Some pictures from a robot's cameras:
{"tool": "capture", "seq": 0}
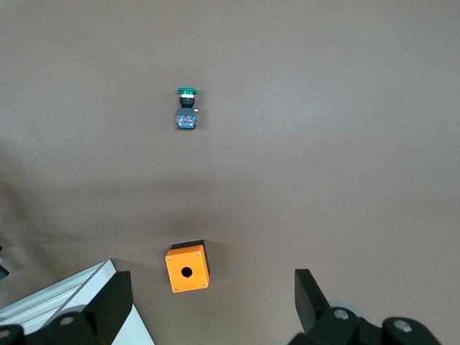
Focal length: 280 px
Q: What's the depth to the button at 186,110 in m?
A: 0.544
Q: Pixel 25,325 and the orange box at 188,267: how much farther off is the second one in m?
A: 0.123
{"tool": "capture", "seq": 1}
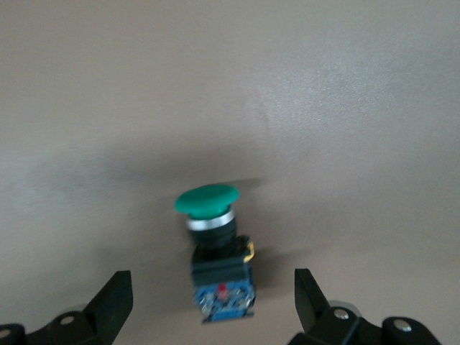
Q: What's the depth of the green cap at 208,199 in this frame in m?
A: 0.167
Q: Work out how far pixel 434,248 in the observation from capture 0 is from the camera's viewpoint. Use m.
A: 0.607
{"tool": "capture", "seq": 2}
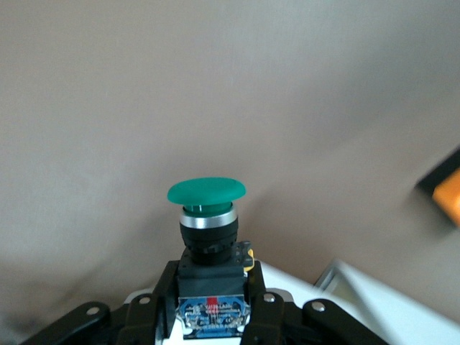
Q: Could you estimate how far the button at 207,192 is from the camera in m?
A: 0.134
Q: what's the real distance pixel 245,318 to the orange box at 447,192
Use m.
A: 0.286
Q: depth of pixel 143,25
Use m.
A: 0.294
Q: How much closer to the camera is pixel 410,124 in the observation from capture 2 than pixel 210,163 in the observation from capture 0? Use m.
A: 0.257
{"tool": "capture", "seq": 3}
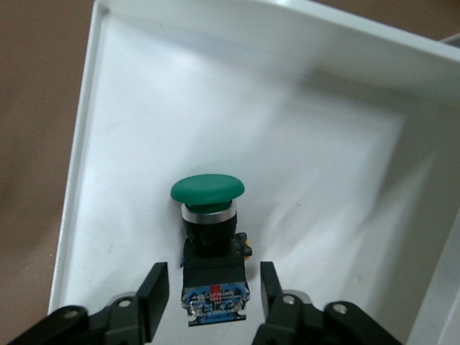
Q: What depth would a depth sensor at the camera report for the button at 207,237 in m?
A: 0.177
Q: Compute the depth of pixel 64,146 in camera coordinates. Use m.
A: 0.233
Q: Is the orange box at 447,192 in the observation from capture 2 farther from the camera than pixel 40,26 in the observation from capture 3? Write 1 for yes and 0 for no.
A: 1
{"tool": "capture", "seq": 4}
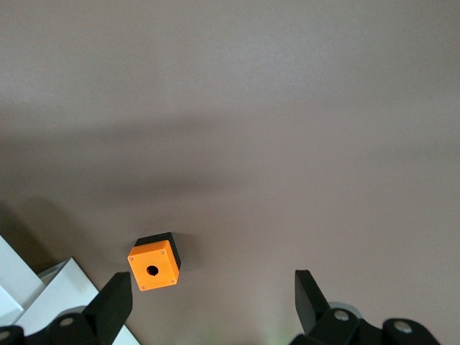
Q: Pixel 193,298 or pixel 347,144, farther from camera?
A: pixel 193,298
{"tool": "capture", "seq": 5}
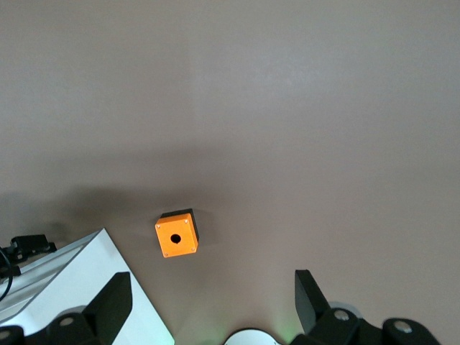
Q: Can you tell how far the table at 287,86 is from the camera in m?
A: 0.570
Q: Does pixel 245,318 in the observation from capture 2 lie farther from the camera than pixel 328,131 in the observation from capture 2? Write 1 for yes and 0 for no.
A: 0
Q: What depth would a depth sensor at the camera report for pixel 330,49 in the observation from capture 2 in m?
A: 0.304
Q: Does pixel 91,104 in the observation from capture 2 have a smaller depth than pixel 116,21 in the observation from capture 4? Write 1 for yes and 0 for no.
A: 1
